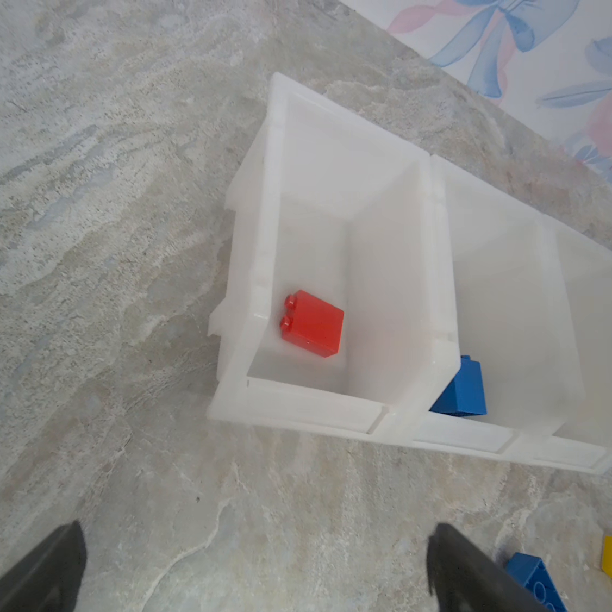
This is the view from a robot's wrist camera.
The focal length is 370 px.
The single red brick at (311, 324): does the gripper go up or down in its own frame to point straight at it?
down
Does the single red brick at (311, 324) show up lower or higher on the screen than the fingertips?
higher
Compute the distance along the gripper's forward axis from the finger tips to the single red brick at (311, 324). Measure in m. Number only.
0.166
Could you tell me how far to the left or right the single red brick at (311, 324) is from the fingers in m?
0.041 right
